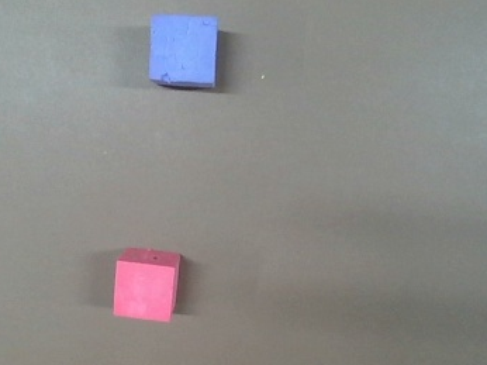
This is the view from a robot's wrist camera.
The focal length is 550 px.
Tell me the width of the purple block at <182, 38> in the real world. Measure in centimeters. 6.0 centimeters
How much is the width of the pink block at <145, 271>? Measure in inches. 2.4 inches
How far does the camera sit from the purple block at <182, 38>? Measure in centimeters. 50.1 centimeters
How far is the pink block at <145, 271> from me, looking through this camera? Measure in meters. 0.549 meters
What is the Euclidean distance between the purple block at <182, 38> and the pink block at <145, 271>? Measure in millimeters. 224 millimeters
